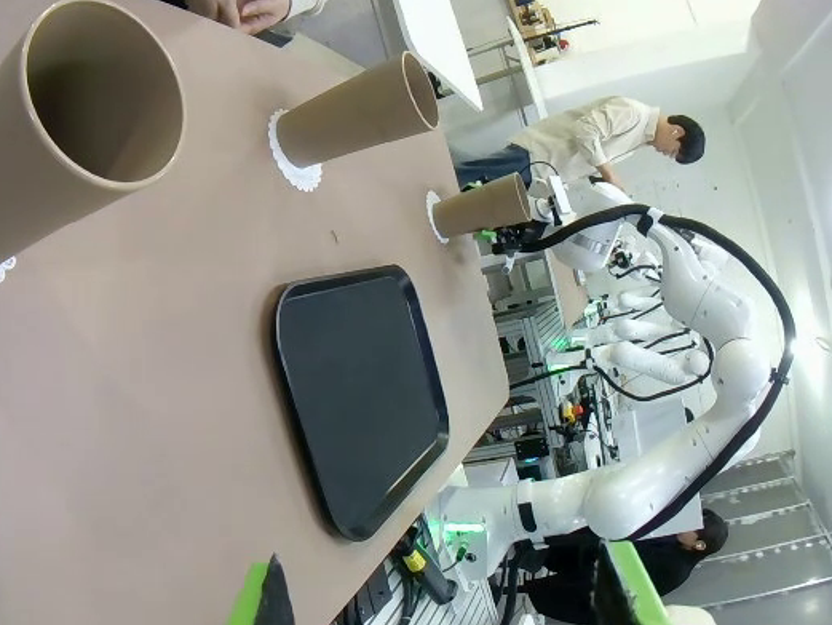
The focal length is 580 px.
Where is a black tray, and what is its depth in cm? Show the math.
Pixel: (358, 370)
Opposite edges: (331, 276), (397, 503)
Span in pixels = √((397 − 331)² + (503 − 276)²) = 236 px
Actual span ≈ 26.2 cm
Distance from the camera = focal length × actual span / span in pixels = 580 × 26.2 / 236 = 64.4 cm
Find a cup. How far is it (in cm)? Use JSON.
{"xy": [387, 103], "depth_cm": 51.8}
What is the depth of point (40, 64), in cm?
18.5
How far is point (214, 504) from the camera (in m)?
0.399
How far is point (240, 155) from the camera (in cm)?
50.0
